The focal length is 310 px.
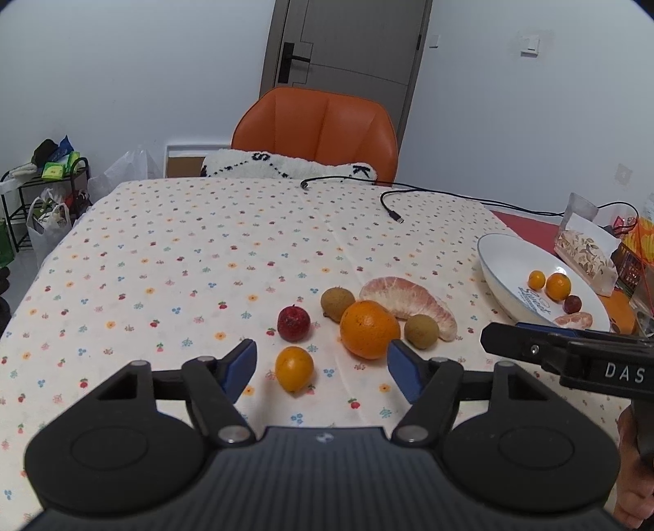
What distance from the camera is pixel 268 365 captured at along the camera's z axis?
7.62 inches

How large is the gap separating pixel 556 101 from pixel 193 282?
3.976 ft

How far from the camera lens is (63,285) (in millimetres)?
203

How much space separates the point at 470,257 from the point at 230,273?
0.992ft

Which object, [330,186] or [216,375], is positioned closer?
[216,375]

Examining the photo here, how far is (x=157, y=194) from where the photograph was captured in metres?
0.385

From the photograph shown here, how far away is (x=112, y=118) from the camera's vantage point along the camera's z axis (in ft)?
3.944

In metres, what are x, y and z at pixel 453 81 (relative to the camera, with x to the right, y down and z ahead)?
(0.652, -0.967, 1.212)

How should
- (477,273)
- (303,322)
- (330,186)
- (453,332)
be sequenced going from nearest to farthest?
(303,322), (453,332), (477,273), (330,186)

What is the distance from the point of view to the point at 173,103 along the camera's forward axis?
1.284 m

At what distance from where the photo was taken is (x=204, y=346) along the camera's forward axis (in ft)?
0.639

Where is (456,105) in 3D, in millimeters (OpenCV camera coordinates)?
(649, -823, 1226)

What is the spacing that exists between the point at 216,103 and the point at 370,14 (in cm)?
100.0

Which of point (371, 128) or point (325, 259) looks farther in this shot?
point (371, 128)

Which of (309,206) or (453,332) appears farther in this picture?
(309,206)

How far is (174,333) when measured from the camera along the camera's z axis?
0.198 meters

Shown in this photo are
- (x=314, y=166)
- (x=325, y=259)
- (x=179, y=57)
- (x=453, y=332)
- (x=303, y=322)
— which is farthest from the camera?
(x=179, y=57)

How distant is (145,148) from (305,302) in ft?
5.391

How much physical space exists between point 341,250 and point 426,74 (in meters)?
1.659

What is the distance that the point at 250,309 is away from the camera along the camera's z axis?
0.768 feet

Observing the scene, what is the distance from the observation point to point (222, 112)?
1402mm

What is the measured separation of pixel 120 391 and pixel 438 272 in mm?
322

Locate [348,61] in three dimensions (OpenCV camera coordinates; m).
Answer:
(0.132, -1.168, 1.375)
